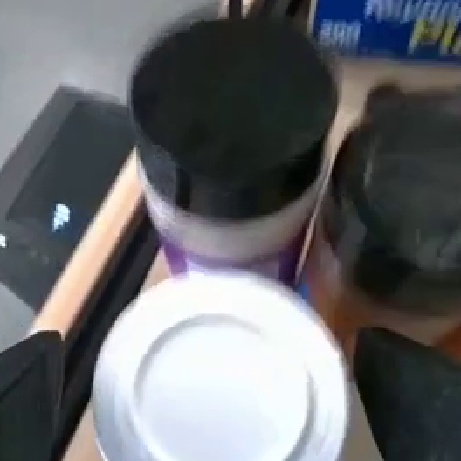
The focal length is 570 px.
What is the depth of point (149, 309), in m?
0.091
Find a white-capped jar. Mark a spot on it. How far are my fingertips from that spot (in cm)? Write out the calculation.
Where the fingertips would meet: at (205, 353), depth ≈ 11.0 cm
White-capped jar: at (222, 393), depth ≈ 8.5 cm
Ahead = object depth − fingertip depth = 8.5 − 11.0 = -2.5 cm
Right of the fingertips ≈ 0.0 cm
Down from the fingertips ≈ 0.2 cm
Distance = √(ahead² + right² + down²) = √((-2.5)² + 0.0² + 0.2²) = 2.5 cm
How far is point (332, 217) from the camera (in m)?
0.120
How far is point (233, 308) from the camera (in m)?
0.089
